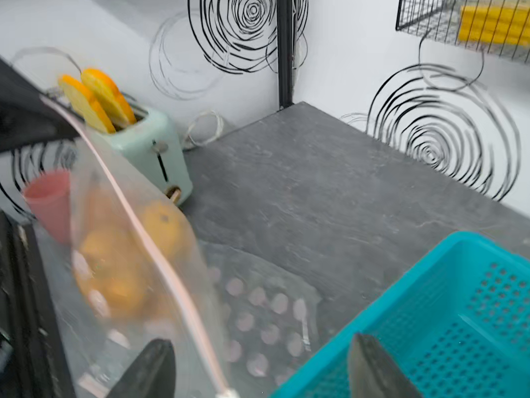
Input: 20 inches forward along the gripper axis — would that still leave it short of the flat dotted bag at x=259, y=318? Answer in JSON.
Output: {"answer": false}
